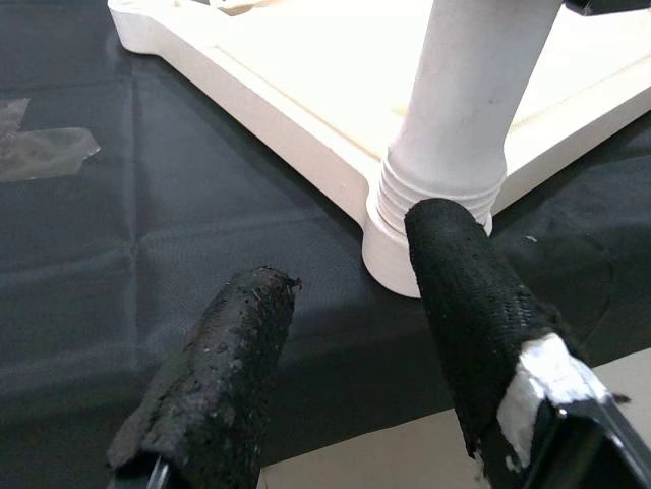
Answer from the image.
What distance is there between the spot at (x=548, y=330) and the spot at (x=295, y=231)? Answer in centimeters. Just the number.
=> 17.3
Please tell me the depth of the spot at (x=480, y=168) as seen from the camera. Answer in centimeters. Just the number.
=> 14.4
depth from camera for the spot at (x=548, y=330)
Answer in centimeters. Just the number.
=> 6.0
depth from camera for the spot at (x=495, y=22)
Answer in centimeters. Just the number.
=> 10.6
When you look at this picture and think about how far things are from the camera, which would you say is nearer, the spot at (x=506, y=224) or the spot at (x=459, y=391)?
=> spot at (x=459, y=391)
In the actual world, the spot at (x=495, y=22) is how far from the spot at (x=506, y=224)? Answer in centimeters. Just the number.
=> 14.2
